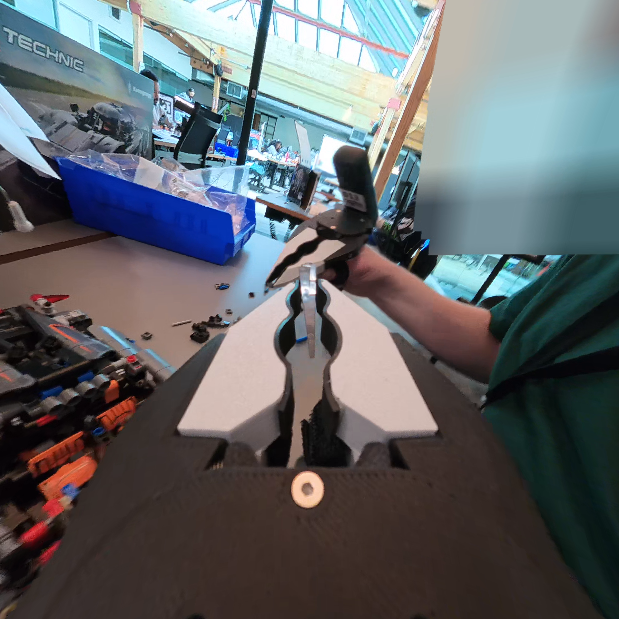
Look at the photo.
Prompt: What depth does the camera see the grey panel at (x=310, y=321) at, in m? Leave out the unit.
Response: 0.139

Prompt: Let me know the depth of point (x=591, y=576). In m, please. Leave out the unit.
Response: 0.167

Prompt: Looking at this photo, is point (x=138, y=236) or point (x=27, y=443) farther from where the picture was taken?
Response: point (x=138, y=236)

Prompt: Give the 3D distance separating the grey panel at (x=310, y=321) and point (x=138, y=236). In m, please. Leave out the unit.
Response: 0.473

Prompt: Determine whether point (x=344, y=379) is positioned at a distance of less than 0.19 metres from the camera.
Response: Yep

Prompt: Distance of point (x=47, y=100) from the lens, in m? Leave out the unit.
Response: 0.374

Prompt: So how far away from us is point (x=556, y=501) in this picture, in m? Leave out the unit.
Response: 0.198

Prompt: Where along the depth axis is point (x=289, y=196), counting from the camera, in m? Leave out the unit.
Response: 2.010

